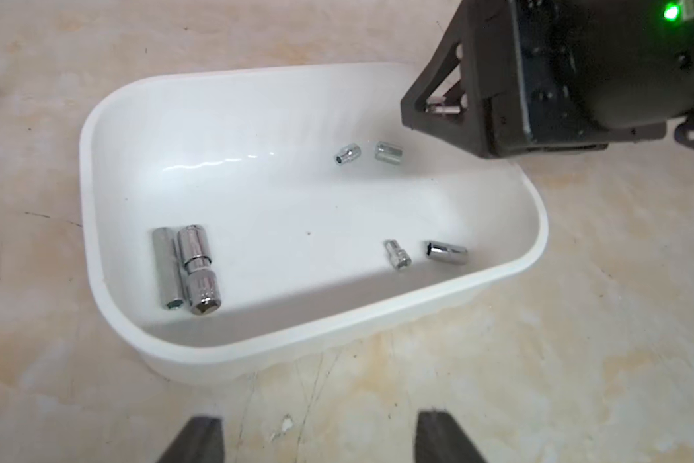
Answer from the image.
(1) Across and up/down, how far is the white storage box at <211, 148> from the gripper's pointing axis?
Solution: left 2.8 inches, down 1.1 inches
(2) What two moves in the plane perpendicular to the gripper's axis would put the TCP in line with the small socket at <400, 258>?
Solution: right 2.1 inches, down 3.3 inches
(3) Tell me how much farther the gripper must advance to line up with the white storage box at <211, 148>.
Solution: approx. 8.5 inches
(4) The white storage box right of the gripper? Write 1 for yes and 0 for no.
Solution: 0
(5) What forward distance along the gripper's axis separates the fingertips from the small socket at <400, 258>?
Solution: approx. 6.9 inches
